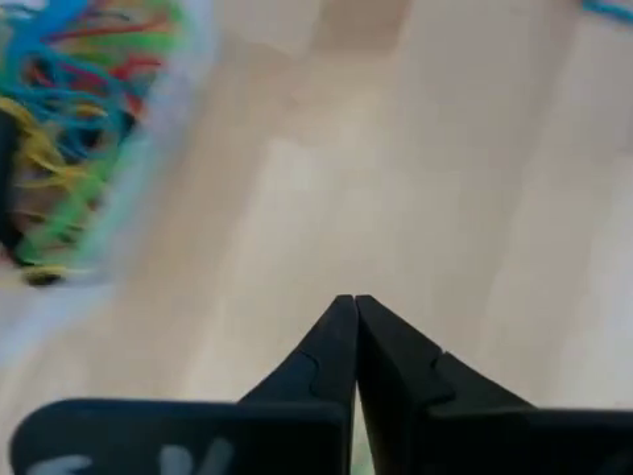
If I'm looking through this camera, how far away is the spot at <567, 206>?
Around 24.0 centimeters.

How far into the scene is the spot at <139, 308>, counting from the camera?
Around 22.7 centimeters.

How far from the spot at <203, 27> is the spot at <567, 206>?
Around 22.6 centimeters.

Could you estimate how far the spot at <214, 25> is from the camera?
Around 23.9 centimeters.

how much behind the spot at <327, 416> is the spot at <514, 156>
Around 20.7 centimeters.

